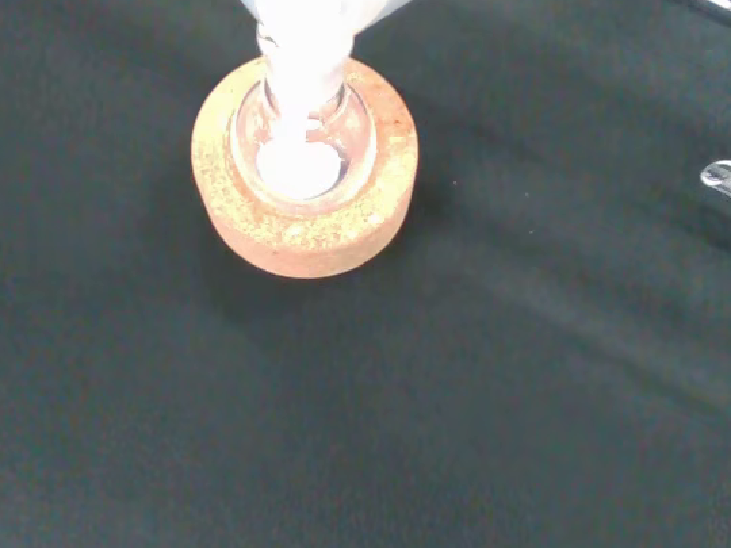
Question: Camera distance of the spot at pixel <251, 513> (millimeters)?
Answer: 274 millimeters.

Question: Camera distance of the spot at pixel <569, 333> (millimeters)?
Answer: 300 millimeters.

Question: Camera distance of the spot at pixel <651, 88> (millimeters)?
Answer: 336 millimeters.

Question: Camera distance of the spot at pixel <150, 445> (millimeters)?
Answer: 280 millimeters.

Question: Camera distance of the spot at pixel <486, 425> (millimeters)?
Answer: 287 millimeters.

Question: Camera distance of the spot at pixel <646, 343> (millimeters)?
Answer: 300 millimeters.

